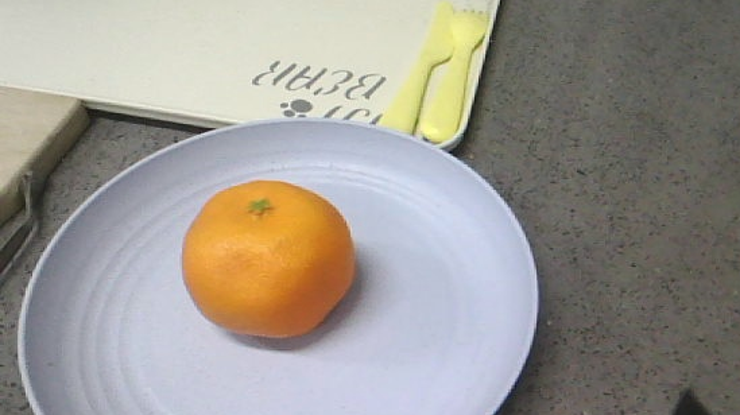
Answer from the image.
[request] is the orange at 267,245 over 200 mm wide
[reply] No.
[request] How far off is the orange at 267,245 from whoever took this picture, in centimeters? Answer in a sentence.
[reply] Along the camera's viewing axis, the orange at 267,245 is 27.1 cm out.
